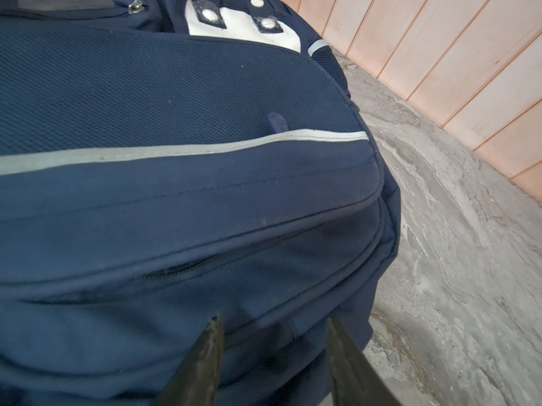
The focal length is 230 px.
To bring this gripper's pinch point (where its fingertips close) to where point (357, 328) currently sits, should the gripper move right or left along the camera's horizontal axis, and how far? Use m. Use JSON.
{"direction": "right", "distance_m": 0.054}

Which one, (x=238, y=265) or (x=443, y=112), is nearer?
(x=238, y=265)

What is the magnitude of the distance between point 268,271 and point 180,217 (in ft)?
0.166

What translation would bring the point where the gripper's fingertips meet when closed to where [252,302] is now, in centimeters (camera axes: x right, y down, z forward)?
(-0.9, -0.3, 1.7)

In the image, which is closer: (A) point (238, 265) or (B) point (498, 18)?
(A) point (238, 265)

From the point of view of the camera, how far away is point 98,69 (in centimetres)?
12.1

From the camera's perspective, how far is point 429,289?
0.779 feet

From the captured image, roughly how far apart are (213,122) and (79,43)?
3.15 inches

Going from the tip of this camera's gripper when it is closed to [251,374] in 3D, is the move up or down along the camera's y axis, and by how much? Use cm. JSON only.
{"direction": "down", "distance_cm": 3.1}

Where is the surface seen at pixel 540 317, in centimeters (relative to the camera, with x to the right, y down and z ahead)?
(29.6, 11.8, 25.0)

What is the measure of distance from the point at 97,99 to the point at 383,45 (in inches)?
18.34

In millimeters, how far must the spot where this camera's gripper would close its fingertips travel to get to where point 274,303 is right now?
22

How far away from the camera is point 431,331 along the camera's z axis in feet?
0.716

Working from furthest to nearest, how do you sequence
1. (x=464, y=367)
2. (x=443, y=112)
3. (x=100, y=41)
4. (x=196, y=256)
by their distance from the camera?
(x=443, y=112) → (x=464, y=367) → (x=100, y=41) → (x=196, y=256)

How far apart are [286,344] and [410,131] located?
36.0 centimetres

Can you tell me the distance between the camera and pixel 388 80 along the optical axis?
0.428 metres

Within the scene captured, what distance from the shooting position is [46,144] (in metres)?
0.095

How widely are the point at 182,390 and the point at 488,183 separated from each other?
0.449 metres

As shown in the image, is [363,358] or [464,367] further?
[464,367]

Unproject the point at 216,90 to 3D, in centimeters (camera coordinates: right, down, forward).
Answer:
(-3.6, -7.0, 15.0)

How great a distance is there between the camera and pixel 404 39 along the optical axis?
380mm

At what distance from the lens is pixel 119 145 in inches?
4.21

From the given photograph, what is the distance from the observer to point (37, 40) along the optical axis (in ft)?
0.373

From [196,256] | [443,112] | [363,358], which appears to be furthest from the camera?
[443,112]

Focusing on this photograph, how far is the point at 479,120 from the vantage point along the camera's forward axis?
0.373 m

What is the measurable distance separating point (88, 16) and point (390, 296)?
1.073 feet

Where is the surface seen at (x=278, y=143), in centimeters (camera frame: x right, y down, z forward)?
(0.4, -3.5, 14.4)
